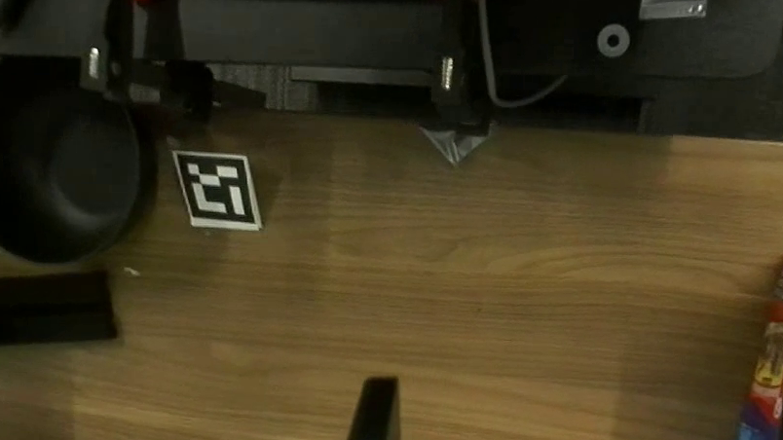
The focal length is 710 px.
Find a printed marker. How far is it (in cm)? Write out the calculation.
Pixel: (215, 190)
Endpoints: (209, 152), (225, 228)
Size in pixels = √((225 - 209)² + (228 - 152)²) = 78 px
Physical size ≈ 6.7 cm
Distance from the camera = focal length · physical size / size in pixels = 710 · 6.7 / 78 = 61.0 cm
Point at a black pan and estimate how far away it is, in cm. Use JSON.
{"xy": [50, 165], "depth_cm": 64.5}
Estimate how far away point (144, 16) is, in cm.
49.5
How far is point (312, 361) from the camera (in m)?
0.645
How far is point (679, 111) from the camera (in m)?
1.227
